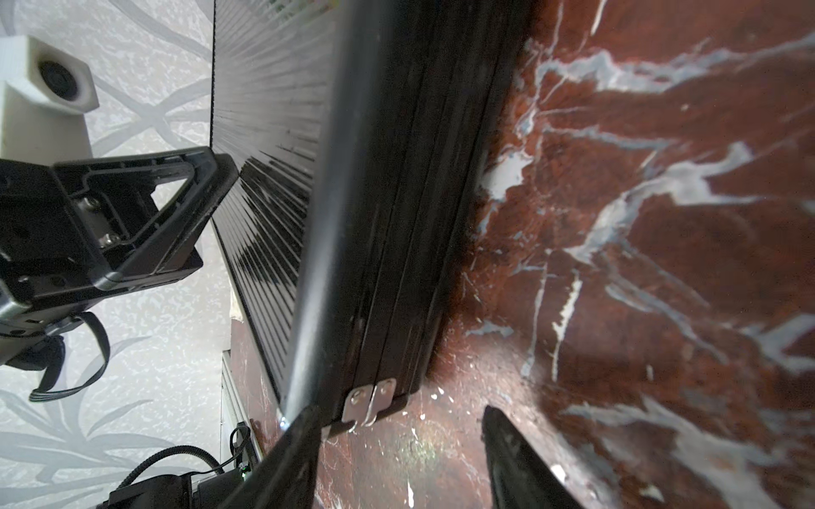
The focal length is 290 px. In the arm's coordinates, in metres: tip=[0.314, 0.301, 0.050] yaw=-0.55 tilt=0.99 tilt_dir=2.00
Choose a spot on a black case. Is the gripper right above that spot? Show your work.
Black case: pixel (358, 92)
Spot straight below the gripper: (476, 387)
Gap right in the image ~ 0.010 m, ignoring height (the point only appears left of the landing spot because of the viewpoint)
Gap up in the image ~ 0.091 m
Image right, in the arm's axes = (cos(yaw), sin(yaw)) = (cos(-0.55), sin(-0.55)) = (0.853, -0.523)
Image up, in the arm's axes = (-sin(yaw), cos(yaw)) = (0.523, 0.853)
Move = gap right * image right + gap up * image up = 0.010 * (0.853, -0.523) + 0.091 * (0.523, 0.853) = (0.056, 0.072) m
Goal = tip + move = (0.314, 0.301) + (0.056, 0.072) = (0.370, 0.373) m
Distance to move = sqrt(0.056**2 + 0.072**2) = 0.091 m
Lined up (within 0.02 m)? 0.091 >= 0.02, so no
